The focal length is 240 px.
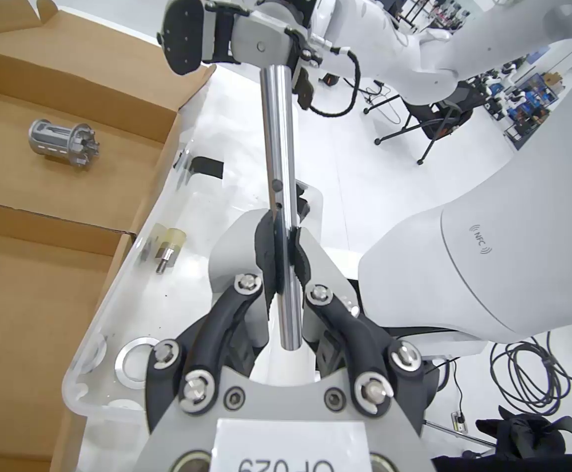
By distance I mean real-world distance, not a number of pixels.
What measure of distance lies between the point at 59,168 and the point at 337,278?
15.47 inches

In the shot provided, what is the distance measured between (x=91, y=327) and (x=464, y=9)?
6794 mm

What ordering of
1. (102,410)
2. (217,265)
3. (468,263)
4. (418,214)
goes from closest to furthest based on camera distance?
(217,265) → (102,410) → (468,263) → (418,214)

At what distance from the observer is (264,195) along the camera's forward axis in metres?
0.434

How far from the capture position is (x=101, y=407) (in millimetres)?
152

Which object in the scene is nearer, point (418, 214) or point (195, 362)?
point (195, 362)

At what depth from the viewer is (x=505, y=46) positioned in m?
0.324

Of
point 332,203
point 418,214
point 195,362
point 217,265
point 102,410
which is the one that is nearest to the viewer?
point 195,362

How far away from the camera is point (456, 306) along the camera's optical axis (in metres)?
0.291

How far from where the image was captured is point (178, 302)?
28.6 centimetres

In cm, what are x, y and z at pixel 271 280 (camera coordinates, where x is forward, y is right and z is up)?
(12.2, -0.7, -2.3)

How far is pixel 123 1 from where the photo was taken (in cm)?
151.7

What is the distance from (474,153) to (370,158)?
2.627m

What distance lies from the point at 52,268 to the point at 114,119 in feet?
0.775

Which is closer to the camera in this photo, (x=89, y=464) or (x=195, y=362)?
(x=195, y=362)

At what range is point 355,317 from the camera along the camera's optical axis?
0.081 metres

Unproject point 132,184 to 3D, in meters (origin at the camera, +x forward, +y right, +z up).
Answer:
(0.331, -0.219, 0.073)

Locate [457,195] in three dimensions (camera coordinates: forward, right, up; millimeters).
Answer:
(2535, 1858, 440)

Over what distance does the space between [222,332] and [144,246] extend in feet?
0.599

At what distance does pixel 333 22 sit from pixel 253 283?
406 millimetres

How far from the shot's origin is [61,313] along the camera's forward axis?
0.234 meters

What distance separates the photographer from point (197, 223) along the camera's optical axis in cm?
34.6

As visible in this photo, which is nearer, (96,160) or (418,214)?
(96,160)
